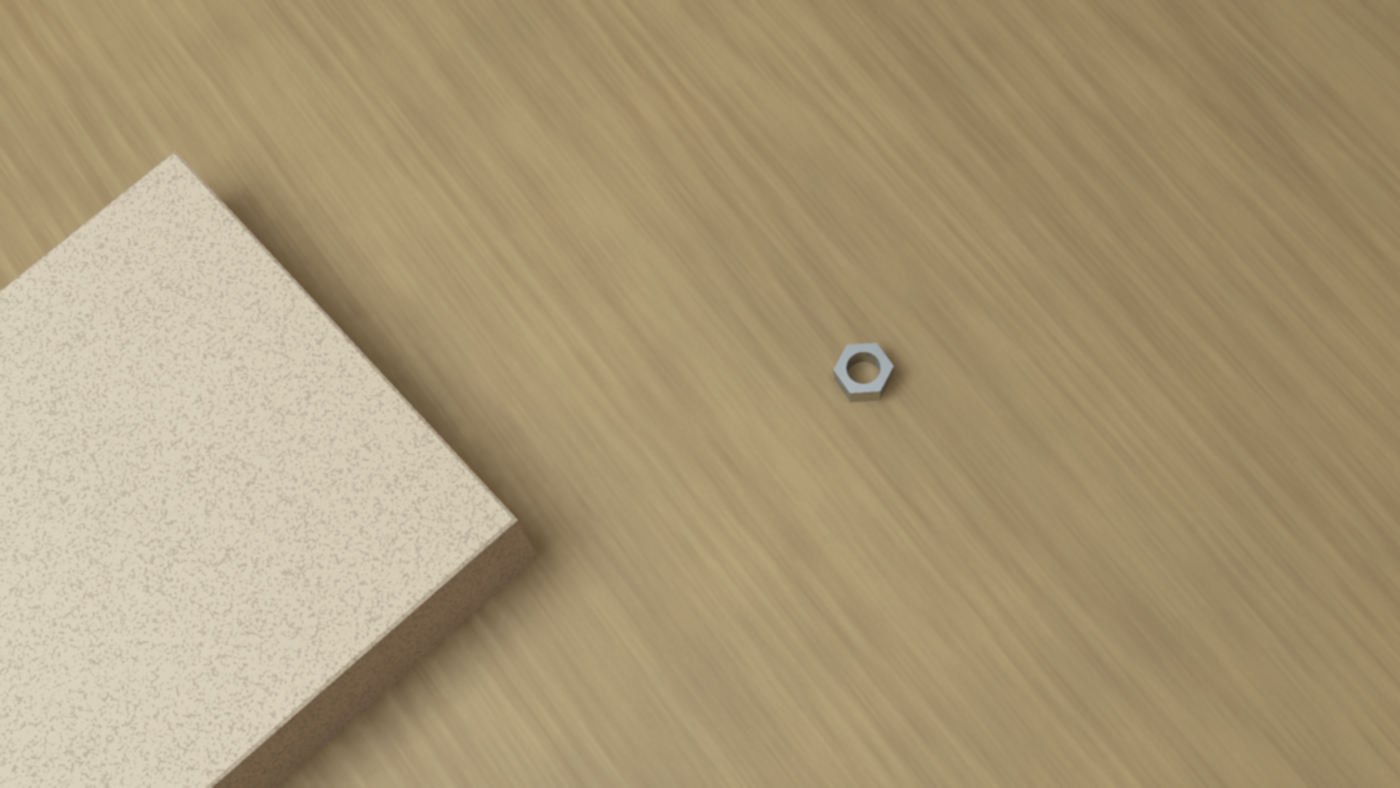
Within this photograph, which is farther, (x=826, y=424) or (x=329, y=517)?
(x=826, y=424)

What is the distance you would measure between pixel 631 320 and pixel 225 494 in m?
0.111

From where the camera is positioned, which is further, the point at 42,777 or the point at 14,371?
the point at 14,371

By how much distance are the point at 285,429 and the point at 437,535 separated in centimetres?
4.6

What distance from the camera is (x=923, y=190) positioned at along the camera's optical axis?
54.0cm

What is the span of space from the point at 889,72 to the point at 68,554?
241 millimetres

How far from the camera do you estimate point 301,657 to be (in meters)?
0.476

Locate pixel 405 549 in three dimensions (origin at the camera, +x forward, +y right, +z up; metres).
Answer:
(0.483, -0.068, -0.036)

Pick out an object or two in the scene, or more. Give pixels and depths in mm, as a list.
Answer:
- nut (868,356): 520 mm

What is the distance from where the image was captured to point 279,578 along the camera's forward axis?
483 mm

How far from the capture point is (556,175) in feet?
1.804

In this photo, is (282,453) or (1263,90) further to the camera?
(1263,90)

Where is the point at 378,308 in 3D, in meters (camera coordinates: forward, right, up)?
(0.540, -0.083, 0.022)

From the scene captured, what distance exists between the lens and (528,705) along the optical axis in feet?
1.640

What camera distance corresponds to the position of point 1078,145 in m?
0.541

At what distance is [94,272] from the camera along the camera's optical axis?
20.27 inches

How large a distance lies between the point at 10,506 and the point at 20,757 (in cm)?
6.0

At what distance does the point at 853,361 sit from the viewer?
1.712ft
